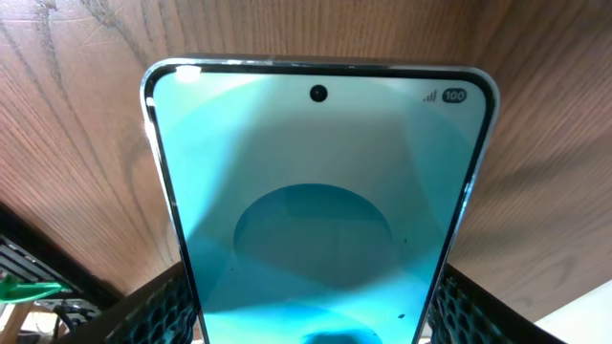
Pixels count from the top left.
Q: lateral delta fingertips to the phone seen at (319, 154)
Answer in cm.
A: Right 0.4 cm.
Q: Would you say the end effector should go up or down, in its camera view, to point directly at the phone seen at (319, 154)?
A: Up.
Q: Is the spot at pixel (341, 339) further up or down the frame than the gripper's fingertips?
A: Down.
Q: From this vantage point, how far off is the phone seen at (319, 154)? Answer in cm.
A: About 6.8 cm.
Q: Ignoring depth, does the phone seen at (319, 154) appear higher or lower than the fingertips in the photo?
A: Higher.
